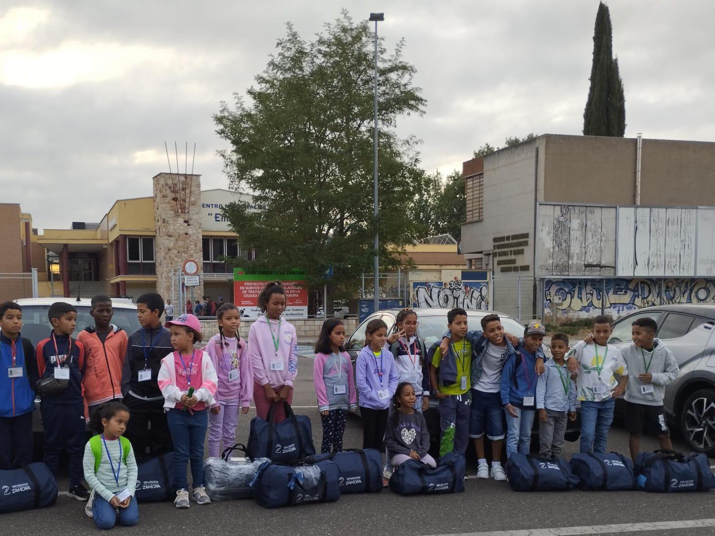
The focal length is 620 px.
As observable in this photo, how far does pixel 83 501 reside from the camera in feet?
16.5

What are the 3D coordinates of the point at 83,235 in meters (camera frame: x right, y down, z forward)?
(-19.57, -2.31, 43.74)

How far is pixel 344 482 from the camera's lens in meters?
5.32

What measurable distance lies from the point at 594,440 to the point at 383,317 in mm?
2921

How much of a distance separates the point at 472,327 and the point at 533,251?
776 inches

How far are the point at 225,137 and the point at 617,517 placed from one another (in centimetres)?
2029

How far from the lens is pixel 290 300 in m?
23.7

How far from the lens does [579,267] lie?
86.7ft

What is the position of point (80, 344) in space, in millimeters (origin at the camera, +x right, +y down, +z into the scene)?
(-2356, 649, 5211)

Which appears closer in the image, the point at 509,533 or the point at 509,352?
the point at 509,533

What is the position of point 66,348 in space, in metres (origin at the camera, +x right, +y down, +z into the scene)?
(-2.43, 0.67, 5.10)

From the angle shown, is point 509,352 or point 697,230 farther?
point 697,230

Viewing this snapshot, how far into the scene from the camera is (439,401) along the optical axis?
598 centimetres

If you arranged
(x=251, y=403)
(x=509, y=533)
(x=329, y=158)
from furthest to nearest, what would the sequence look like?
(x=329, y=158)
(x=251, y=403)
(x=509, y=533)

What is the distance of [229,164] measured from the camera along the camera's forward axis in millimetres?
24162

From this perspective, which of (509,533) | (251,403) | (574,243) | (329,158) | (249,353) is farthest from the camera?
(574,243)

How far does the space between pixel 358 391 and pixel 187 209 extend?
30.0m

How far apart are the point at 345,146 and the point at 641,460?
59.5 ft

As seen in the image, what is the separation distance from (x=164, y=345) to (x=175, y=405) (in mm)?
632

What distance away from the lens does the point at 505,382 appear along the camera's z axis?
19.3ft

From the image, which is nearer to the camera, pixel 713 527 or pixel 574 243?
pixel 713 527

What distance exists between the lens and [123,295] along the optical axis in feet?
124

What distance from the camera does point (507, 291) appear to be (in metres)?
27.0
